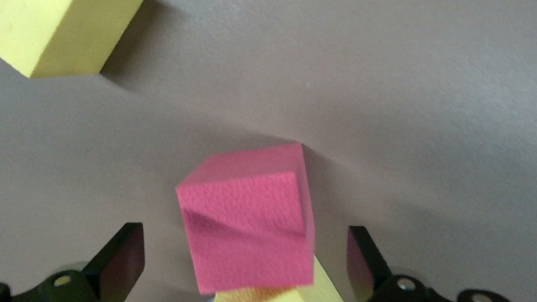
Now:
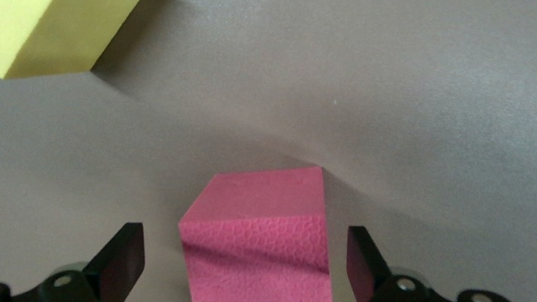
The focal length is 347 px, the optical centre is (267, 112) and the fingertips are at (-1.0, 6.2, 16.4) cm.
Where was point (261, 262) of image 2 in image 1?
[247, 225]
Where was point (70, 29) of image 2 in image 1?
[82, 36]
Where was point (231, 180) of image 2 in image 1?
[222, 157]
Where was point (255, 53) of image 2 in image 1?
[238, 48]
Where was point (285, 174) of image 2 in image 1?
[270, 150]
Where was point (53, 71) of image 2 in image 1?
[70, 71]
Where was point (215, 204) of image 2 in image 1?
[207, 173]
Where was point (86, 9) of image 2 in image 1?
[94, 18]
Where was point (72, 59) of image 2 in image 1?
[85, 61]
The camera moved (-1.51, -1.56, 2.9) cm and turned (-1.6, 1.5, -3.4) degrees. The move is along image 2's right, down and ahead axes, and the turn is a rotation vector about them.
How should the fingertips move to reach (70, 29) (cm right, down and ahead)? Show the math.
Same point in image 1: (82, 36)
Lens distortion: small
With the camera's turn undone = (82, 36) rotated by (1.6, -1.5, 3.4) degrees = (74, 13)
Parallax in y = 13 - 29 = -16 px
Pixels from centre = 13 - 112 = -99 px
Depth = (focal length × move down - pixels from centre × move ahead) / parallax = (347 × (-1.56) - (-99) × 2.9) / (-16) = (-541.32 - (-287.1)) / (-16) = -254.22 / (-16) = 15.9 cm
Right of the camera = (x - centre x) × depth / focal length = (70 - 267) × 15.9 / 347 = -9.0 cm
Down from the camera = (y - centre y) × depth / focal length = (29 - 112) × 15.9 / 347 = -3.8 cm
Offset = (right, down, depth) - fingertips = (-9.0, -3.8, 15.9) - (-1.0, 6.2, 16.4) = (-8.0, -10.0, -0.5) cm
Would the fingertips close on that exact spot? no
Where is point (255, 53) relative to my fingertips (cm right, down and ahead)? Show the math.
Same point in image 1: (238, 48)
Lens distortion: small
With the camera's turn undone = (238, 48) rotated by (1.6, -1.5, 3.4) degrees = (233, 36)
Parallax in x = 233 - 255 = -22 px
Pixels from centre = 233 - 267 = -34 px
Depth = (focal length × move right - pixels from centre × move ahead) / parallax = (347 × (-1.51) - (-34) × 2.9) / (-22) = (-523.97 - (-98.6)) / (-22) = -425.37 / (-22) = 19.3 cm
Right of the camera = (x - centre x) × depth / focal length = (255 - 267) × 19.3 / 347 = -0.7 cm
Down from the camera = (y - centre y) × depth / focal length = (53 - 112) × 19.3 / 347 = -3.3 cm
Offset = (right, down, depth) - fingertips = (-0.7, -3.3, 19.3) - (-1.0, 6.2, 16.4) = (0.3, -9.5, 2.9) cm
Would the fingertips close on that exact spot? no
